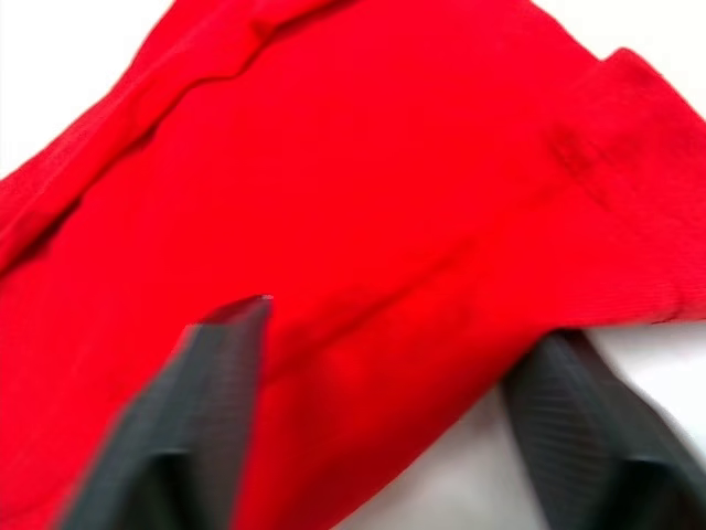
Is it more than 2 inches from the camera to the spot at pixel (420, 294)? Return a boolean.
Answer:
true
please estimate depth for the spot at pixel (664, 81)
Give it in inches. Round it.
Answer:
The camera is 3 inches from the spot at pixel (664, 81).
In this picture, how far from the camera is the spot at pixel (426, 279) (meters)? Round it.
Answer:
0.10 meters.
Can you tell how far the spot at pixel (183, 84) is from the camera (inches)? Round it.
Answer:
I'd say 6 inches.
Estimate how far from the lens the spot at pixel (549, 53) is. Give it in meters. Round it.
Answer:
Looks like 0.10 meters.
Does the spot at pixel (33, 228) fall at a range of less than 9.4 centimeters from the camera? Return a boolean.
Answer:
false
